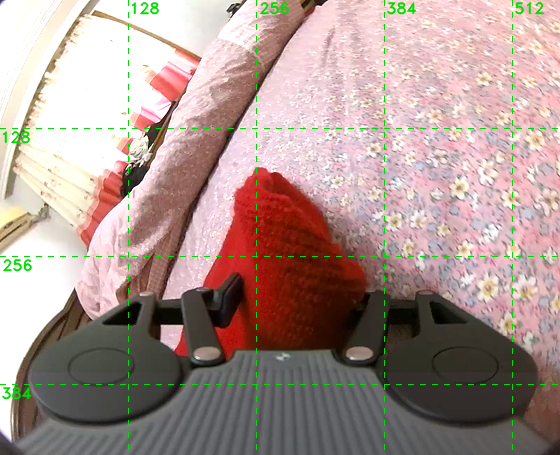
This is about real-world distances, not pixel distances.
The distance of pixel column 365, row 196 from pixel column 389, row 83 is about 97mm.
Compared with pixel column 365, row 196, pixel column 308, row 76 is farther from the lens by 182mm.
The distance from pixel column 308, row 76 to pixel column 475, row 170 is 307mm.
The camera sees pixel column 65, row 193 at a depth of 1994mm.
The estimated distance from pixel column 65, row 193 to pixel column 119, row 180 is 674mm.
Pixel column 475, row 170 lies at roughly 98mm from the camera.
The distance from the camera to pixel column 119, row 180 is 2246mm.
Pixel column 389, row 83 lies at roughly 172mm from the camera.
